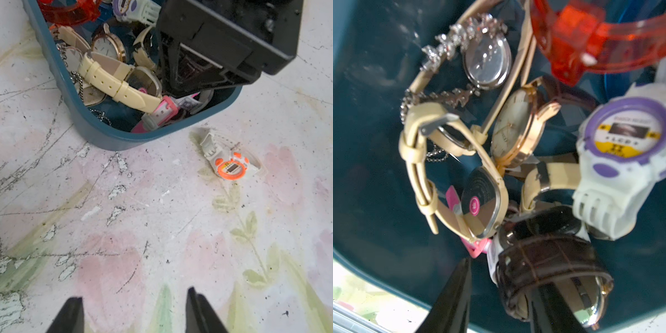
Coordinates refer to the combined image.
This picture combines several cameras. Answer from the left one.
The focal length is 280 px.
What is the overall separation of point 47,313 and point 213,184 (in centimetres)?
18.3

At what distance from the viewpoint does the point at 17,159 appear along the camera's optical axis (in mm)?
221

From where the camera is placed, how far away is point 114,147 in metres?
0.236

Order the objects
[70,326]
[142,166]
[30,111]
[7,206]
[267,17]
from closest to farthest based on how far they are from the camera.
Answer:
[70,326] < [267,17] < [7,206] < [30,111] < [142,166]

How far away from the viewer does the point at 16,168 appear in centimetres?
21.9

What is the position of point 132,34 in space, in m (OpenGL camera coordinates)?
(-0.034, 0.121, -0.268)

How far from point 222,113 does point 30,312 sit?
0.255m

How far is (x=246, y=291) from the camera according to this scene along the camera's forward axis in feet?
0.924

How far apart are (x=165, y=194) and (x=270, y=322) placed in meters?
0.150

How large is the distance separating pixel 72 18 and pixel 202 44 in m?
0.157

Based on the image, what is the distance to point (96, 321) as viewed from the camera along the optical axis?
21.9 cm

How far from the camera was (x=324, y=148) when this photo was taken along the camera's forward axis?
1.238ft

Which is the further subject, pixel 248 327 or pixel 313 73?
pixel 313 73

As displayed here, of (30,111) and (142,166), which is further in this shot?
(142,166)

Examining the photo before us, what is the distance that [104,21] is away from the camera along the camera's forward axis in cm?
25.9

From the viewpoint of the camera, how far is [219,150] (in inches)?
11.00

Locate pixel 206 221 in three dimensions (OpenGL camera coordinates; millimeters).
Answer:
(37, -49, -282)

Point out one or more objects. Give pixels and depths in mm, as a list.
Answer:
- storage box (118, 138): 193 mm
